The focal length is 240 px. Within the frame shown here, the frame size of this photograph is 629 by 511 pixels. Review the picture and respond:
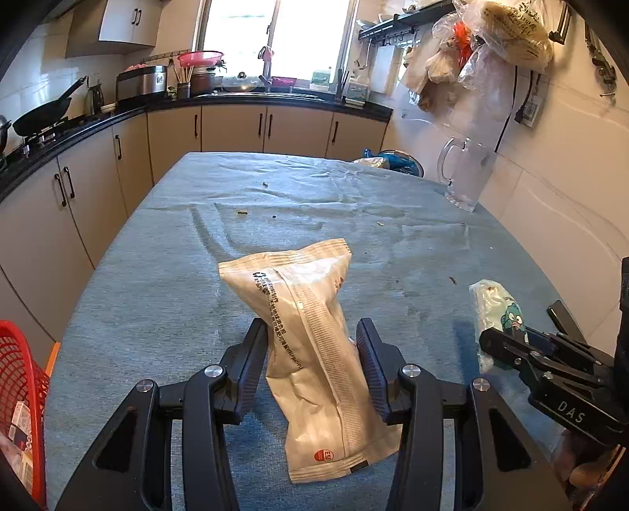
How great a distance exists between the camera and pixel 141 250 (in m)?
0.196

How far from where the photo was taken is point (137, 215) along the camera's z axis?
0.776 feet

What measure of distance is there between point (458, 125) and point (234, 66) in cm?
155.4

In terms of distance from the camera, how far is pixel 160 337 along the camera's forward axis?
0.140 m

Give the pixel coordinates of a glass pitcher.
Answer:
[468, 177]

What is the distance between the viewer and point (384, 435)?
3.71 inches

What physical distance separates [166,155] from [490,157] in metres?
1.522

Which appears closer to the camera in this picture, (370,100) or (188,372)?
(188,372)

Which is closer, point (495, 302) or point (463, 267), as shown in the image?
point (495, 302)

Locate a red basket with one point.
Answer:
(20, 397)

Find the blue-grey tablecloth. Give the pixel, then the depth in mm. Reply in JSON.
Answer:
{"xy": [157, 283], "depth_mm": 173}

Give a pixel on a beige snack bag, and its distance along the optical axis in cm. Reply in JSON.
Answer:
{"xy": [311, 346], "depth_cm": 9.7}

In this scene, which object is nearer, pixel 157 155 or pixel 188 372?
pixel 188 372

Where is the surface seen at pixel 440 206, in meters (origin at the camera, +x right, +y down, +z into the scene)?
(0.249, -0.107, 0.415)

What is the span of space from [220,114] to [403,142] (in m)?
0.989

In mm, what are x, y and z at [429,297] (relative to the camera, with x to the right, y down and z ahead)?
(116, 36, 219)

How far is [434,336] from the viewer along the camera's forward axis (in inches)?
7.19

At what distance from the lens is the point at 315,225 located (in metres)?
0.278

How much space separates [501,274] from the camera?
282 millimetres

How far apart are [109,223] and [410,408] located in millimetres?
1263

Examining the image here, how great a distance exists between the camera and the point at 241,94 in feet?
3.693
